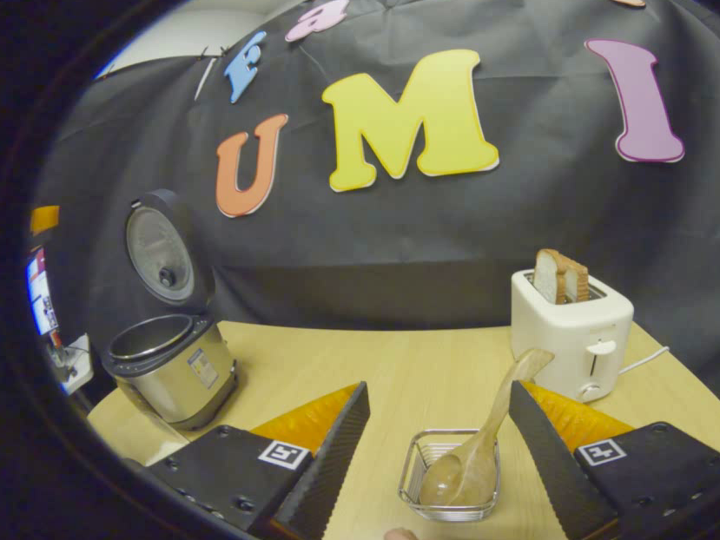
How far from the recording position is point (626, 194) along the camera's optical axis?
0.301 metres

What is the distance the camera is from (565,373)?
9.26 inches

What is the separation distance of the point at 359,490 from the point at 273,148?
2.589ft

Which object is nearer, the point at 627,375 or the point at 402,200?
the point at 627,375

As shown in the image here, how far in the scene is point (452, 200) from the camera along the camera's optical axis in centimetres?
46.6

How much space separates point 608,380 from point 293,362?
1.836ft

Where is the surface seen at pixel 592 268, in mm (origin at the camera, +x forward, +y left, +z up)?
(387, -411, 10)

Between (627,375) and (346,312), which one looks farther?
(346,312)

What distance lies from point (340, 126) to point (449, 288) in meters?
0.452

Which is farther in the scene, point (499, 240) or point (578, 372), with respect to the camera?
point (499, 240)

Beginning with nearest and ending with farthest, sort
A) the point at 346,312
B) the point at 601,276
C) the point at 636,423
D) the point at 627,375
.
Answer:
the point at 636,423 → the point at 627,375 → the point at 601,276 → the point at 346,312

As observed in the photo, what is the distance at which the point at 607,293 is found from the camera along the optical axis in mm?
250

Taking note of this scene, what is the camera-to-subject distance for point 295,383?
48.0cm

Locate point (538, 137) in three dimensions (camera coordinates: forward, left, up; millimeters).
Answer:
(351, -271, 256)

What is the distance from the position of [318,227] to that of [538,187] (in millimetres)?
453

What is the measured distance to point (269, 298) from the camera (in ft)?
2.585

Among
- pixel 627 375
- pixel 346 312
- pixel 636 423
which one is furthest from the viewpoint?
pixel 346 312

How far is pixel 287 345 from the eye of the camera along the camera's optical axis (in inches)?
25.65

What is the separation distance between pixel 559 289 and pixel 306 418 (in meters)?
0.349

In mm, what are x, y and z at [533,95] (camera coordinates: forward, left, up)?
(331, -262, 348)

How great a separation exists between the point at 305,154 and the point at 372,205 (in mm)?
234

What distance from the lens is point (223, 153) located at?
765 mm

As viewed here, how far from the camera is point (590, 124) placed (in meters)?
0.290
